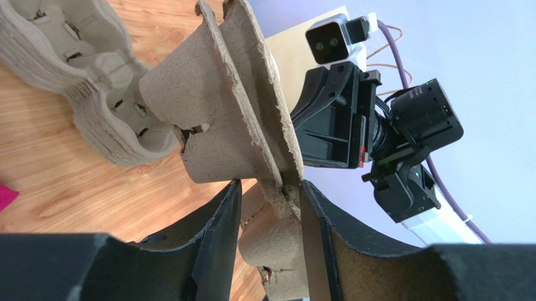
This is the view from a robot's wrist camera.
Q1. Fingertips to the red cloth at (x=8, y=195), what's the distance? Tell me briefly.
A1. Estimated at 10.8 inches.

